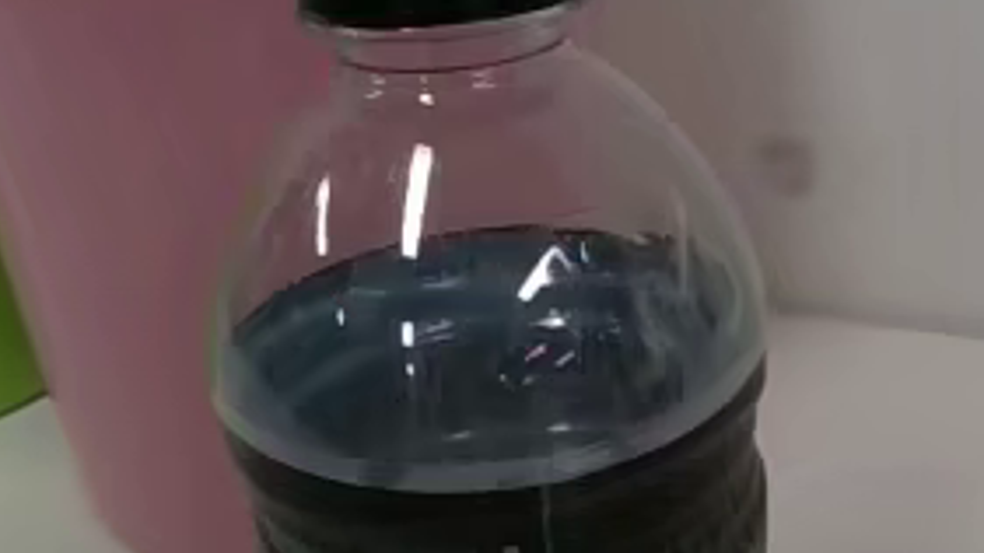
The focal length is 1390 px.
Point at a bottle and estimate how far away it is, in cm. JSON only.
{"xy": [488, 383], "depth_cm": 14.6}
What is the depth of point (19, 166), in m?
0.279
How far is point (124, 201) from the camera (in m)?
0.271
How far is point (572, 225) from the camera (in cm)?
15.0
